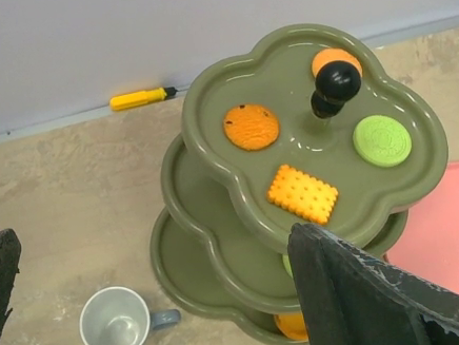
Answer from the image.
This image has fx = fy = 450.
**Imagine looking back at the camera from the far side of the scene. Would the green round pastry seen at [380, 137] be on your right or left compared to the orange biscuit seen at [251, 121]?
A: right B: left**
B

**If you trim the photo inward from its left edge, which gets cut off first, the green round pastry or the orange biscuit?
A: the green round pastry B: the orange biscuit**
B

